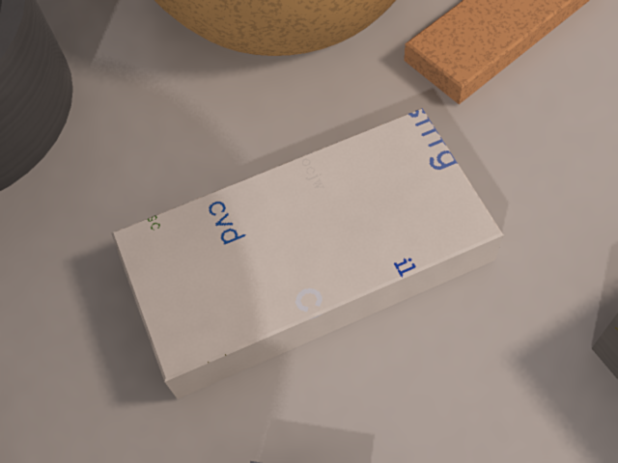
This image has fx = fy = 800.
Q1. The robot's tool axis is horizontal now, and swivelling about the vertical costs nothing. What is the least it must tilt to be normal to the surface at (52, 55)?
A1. 0 degrees

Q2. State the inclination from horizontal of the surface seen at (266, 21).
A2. 80 degrees

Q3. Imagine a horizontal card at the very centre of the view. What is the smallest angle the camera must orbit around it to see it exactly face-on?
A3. 28 degrees

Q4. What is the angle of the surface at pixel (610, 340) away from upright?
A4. 0 degrees

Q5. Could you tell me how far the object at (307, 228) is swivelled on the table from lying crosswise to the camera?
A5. 24 degrees

